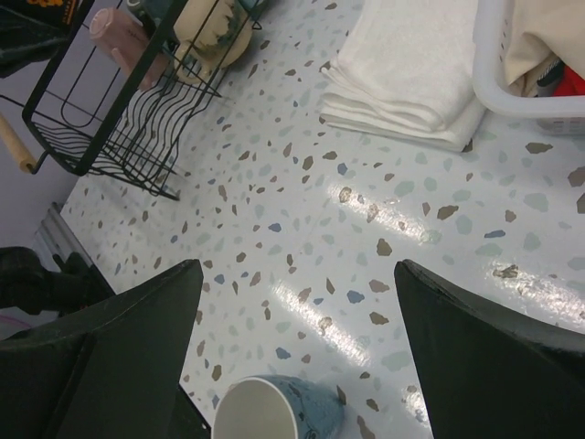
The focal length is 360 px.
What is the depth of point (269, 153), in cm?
48.4
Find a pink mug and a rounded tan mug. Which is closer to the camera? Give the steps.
Pink mug: pixel (114, 32), depth ≈ 57.1 cm
Rounded tan mug: pixel (226, 20), depth ≈ 48.6 cm
Comparison: 48.6 < 57.1
Closer to the camera: rounded tan mug
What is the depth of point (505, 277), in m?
0.297
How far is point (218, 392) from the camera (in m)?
0.418
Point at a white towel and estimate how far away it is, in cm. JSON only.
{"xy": [398, 73], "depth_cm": 37.1}
